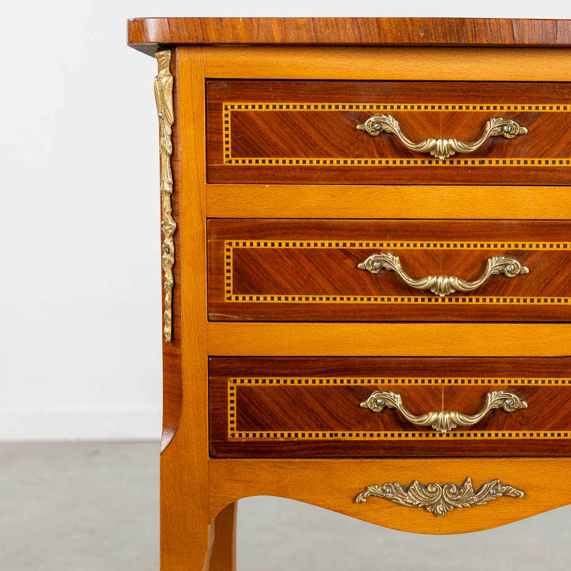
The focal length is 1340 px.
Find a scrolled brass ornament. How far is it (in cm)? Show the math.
Pixel: (166, 177)
Endpoints: (164, 50), (169, 341)
Span in pixels = √((169 − 164)² + (341 − 50)²) = 291 px
Actual span ≈ 19.9 cm
Depth = focal length × actual span ÷ span in pixels = 1340 × 19.9 ÷ 291 = 91.6 cm
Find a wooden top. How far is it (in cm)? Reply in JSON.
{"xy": [434, 31], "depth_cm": 89.8}
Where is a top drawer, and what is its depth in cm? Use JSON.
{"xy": [442, 132], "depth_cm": 91.8}
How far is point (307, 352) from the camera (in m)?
0.93
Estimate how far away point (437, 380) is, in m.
0.93
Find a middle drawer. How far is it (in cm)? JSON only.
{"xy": [440, 271], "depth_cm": 92.4}
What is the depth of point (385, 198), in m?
0.92
